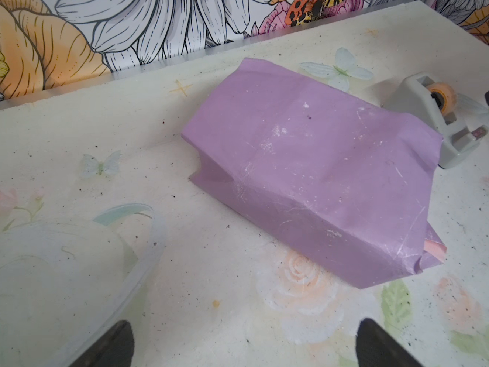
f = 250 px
(1) Calculate the gripper-frame translation, excluding approach, that aligns the gripper with the lilac paper near (x=320, y=164).
Solution: right 6.4 centimetres / up 1.6 centimetres
(2) Project the fingertip-to-lilac paper near (x=320, y=164) vector onto the approach axis: how long is it?
Solution: approximately 13.3 centimetres
